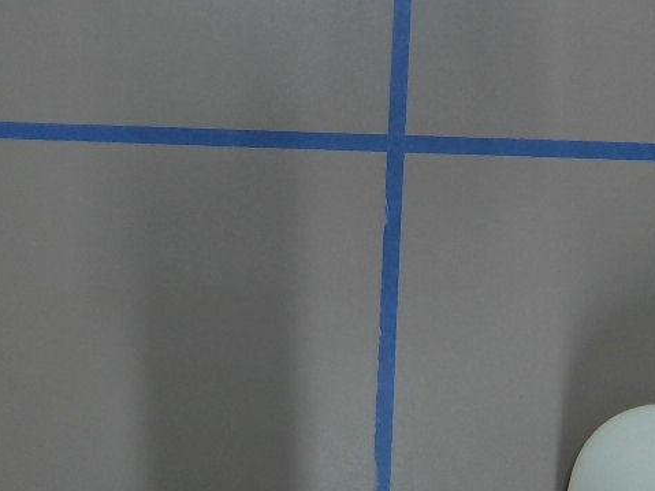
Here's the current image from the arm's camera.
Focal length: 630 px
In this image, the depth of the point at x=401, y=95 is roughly 36.0 cm.
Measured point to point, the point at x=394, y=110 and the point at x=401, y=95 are 0.9 cm apart.
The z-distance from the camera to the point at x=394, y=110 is 36.0 cm.
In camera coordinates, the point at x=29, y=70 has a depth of 37.3 cm.
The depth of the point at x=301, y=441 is 36.9 cm.
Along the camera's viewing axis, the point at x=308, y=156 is 36.4 cm out.
